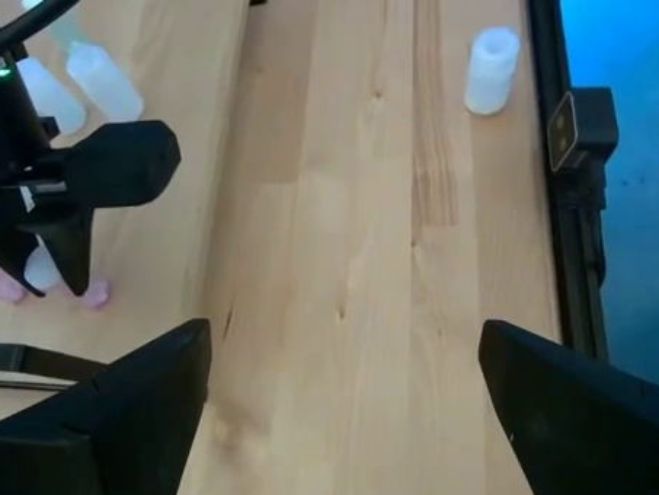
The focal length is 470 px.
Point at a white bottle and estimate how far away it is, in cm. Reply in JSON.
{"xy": [489, 67], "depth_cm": 33.6}
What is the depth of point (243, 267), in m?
0.379
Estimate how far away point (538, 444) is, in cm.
8.4
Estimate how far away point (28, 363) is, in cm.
18.8
